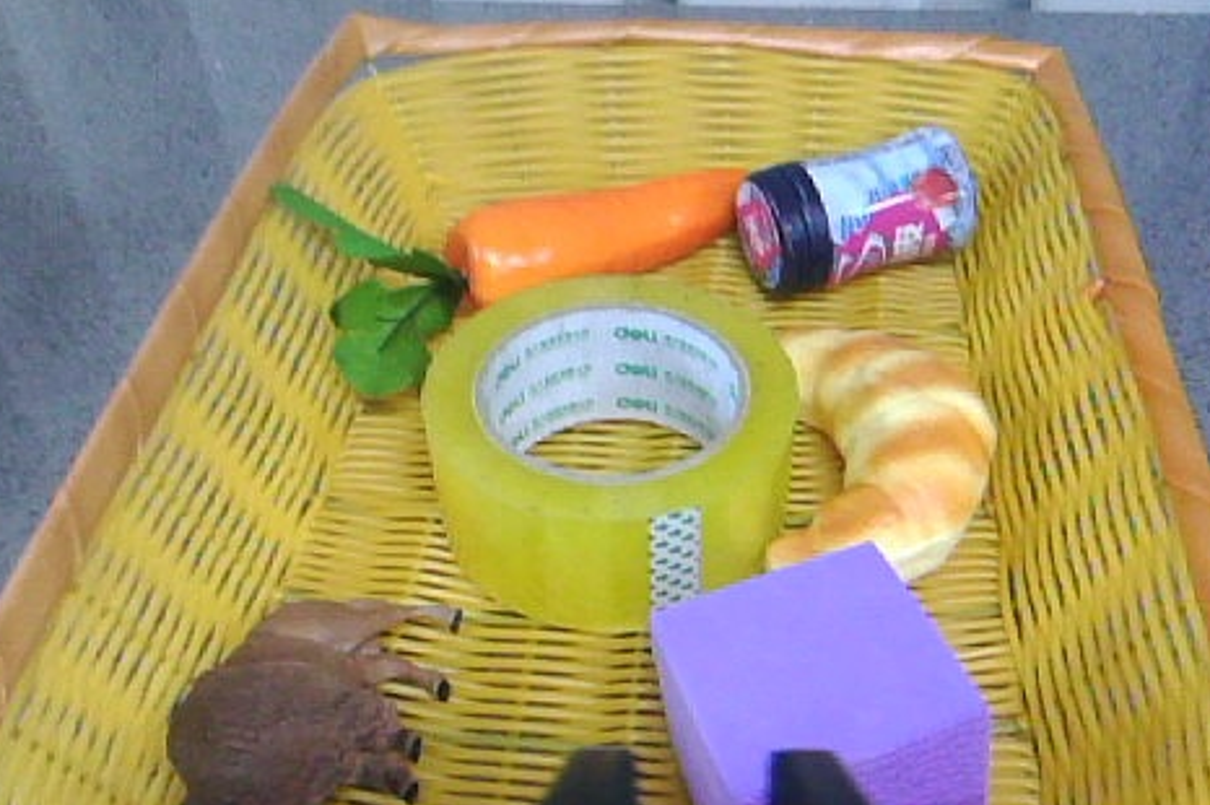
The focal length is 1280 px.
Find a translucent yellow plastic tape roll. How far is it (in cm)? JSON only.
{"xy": [572, 546], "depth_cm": 34.2}
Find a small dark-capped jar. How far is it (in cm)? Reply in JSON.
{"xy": [821, 222], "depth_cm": 44.8}
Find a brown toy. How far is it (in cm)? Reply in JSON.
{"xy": [284, 725], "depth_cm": 30.3}
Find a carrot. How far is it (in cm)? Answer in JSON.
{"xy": [515, 245], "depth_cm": 43.8}
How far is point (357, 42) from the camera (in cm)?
48.7
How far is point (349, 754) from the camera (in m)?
0.310
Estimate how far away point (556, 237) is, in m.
0.444
